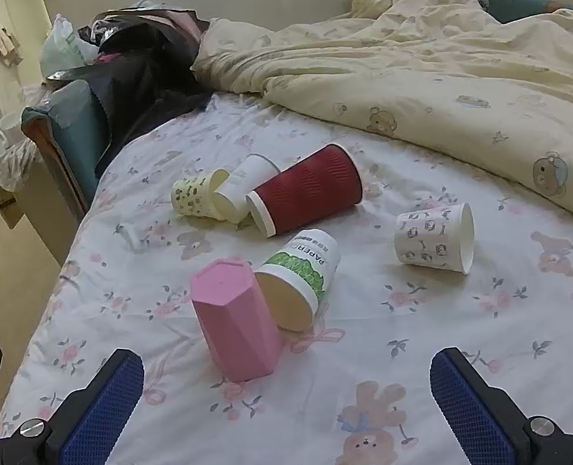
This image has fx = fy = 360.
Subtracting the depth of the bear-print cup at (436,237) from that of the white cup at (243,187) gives 136 millimetres.
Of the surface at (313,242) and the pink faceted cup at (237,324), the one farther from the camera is the surface at (313,242).
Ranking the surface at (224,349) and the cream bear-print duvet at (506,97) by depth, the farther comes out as the cream bear-print duvet at (506,97).
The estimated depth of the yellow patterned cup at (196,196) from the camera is 460 millimetres.
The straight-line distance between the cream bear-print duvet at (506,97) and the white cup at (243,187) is 444 millimetres.
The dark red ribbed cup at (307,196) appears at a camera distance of 417 millimetres.
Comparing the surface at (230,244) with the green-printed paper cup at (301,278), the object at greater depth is the surface at (230,244).
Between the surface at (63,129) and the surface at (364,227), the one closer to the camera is the surface at (364,227).
